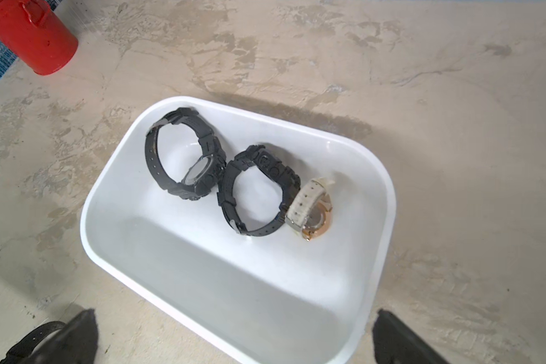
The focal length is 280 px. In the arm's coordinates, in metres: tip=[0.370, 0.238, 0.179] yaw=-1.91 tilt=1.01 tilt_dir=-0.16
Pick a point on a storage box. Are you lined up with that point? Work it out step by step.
Storage box: pixel (388, 205)
Where the gripper would land if it went straight down: (289, 339)
Gap right in the image: about 0.080 m
Gap up in the image: about 0.074 m
Image right, in the arm's axes = (cos(yaw), sin(yaw)) = (cos(-1.91), sin(-1.91)) = (-0.333, -0.943)
Image up, in the arm's axes = (-sin(yaw), cos(yaw)) = (0.943, -0.333)
Move = gap right * image right + gap up * image up = 0.080 * (-0.333, -0.943) + 0.074 * (0.943, -0.333) = (0.043, -0.100) m
New position = tip + move = (0.370, 0.238) + (0.043, -0.100) = (0.413, 0.138) m
Length of the move = sqrt(0.043^2 + (-0.100)^2) = 0.109 m
Lined up (within 0.02 m)? 0.109 >= 0.02, so no
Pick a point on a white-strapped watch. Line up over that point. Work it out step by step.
White-strapped watch: pixel (310, 205)
Where the gripper would land if it went straight down: (289, 339)
Gap right in the image: about 0.029 m
Gap up in the image: about 0.083 m
Image right, in the arm's axes = (cos(yaw), sin(yaw)) = (cos(-1.91), sin(-1.91)) = (-0.333, -0.943)
Image up, in the arm's axes = (-sin(yaw), cos(yaw)) = (0.943, -0.333)
Move = gap right * image right + gap up * image up = 0.029 * (-0.333, -0.943) + 0.083 * (0.943, -0.333) = (0.069, -0.055) m
New position = tip + move = (0.370, 0.238) + (0.069, -0.055) = (0.439, 0.183) m
Length of the move = sqrt(0.069^2 + (-0.055)^2) = 0.088 m
Lined up already (within 0.02 m)? 0.088 >= 0.02, so no
